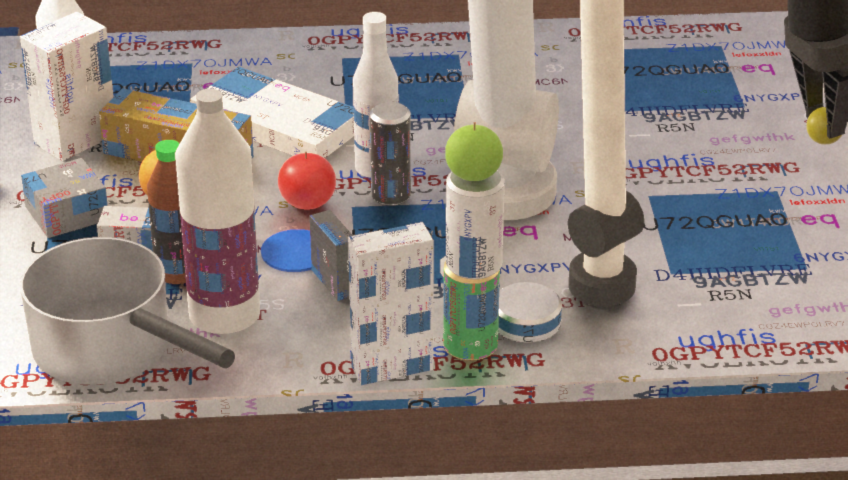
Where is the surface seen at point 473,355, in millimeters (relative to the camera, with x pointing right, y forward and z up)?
(59, 2362, -138)

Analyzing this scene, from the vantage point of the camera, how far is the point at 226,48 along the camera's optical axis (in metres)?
2.99

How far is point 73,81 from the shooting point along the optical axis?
8.815ft

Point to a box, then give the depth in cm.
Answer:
(286, 113), 277.6 cm

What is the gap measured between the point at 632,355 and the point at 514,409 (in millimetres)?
945

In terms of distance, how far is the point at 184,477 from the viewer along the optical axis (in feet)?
10.40

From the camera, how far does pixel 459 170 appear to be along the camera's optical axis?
2222 mm

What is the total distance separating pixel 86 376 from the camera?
232.7 cm

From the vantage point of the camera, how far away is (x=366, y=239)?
2.25m

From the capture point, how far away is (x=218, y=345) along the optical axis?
7.210 ft

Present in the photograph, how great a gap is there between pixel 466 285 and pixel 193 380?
0.34 meters

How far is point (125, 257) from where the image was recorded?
242.4 cm

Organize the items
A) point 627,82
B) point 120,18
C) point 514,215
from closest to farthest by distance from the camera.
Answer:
point 514,215
point 627,82
point 120,18

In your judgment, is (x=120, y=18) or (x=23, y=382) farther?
(x=120, y=18)

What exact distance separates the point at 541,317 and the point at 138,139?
665 millimetres

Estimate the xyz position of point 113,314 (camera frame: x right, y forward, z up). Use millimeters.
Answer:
(-382, 2440, -92)

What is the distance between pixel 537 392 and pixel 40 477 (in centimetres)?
113.3

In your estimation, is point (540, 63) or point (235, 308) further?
point (540, 63)
